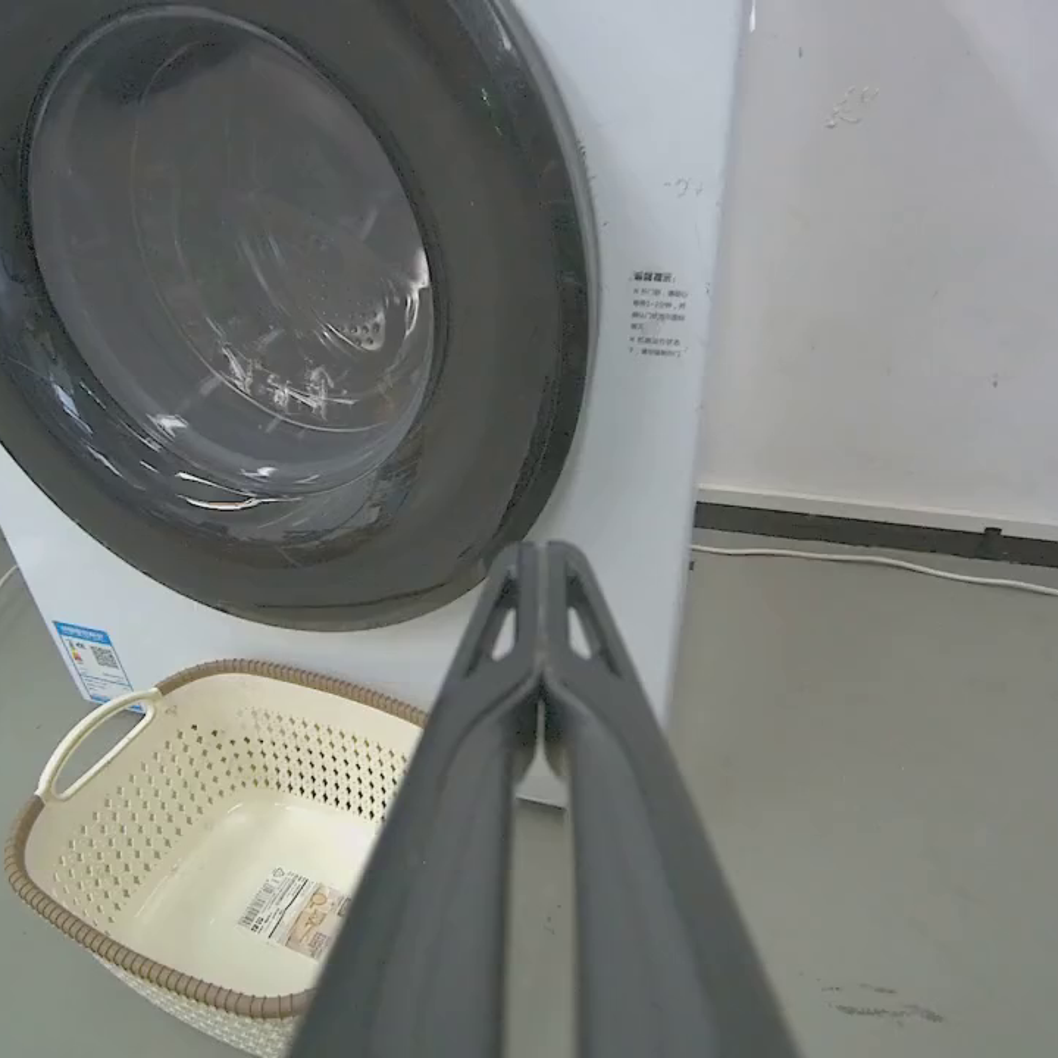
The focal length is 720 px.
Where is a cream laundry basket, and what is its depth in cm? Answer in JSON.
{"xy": [191, 857], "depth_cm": 63.5}
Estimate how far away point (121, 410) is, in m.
0.545
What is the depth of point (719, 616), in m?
0.912
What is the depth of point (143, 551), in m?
0.554
